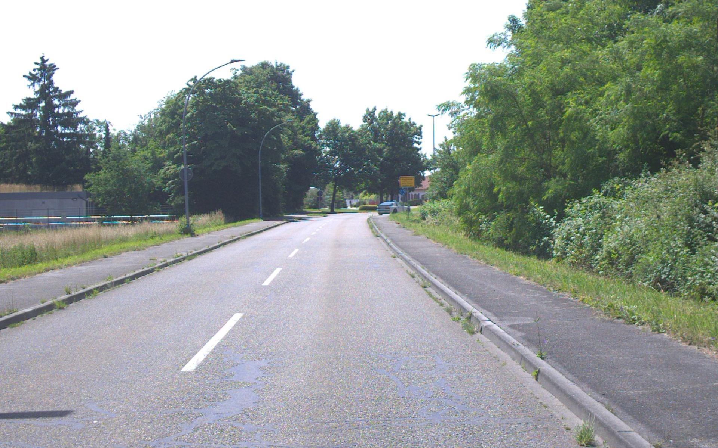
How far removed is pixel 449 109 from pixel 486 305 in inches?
1114

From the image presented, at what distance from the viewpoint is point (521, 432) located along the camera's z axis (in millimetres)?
8475

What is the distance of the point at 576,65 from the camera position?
36.8 meters

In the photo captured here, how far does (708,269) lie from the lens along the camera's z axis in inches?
811

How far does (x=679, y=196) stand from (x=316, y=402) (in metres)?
19.5

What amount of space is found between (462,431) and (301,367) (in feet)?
11.3

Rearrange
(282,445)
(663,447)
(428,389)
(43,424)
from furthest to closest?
(428,389) > (43,424) > (282,445) > (663,447)

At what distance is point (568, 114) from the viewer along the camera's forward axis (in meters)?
36.0

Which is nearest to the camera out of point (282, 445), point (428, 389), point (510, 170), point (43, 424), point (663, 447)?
point (663, 447)

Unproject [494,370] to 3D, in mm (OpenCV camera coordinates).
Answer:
(1251, 1364, 11643)

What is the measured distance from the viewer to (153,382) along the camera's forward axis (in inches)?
419

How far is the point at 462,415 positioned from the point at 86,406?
111 inches

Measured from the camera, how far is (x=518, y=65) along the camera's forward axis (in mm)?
35926

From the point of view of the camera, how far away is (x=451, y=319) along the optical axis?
16.7m

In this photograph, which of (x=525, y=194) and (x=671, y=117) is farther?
(x=525, y=194)

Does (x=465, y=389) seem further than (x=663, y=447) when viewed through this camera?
Yes

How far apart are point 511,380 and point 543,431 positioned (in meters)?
2.38

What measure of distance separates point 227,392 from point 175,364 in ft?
5.70

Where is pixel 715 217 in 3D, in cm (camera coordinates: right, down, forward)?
(624, -3, 2228)

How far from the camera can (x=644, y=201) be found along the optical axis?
1134 inches

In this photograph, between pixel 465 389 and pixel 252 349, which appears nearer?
pixel 465 389

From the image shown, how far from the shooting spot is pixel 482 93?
4414cm

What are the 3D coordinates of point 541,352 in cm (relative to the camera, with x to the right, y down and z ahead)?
(175, 125, 1209)
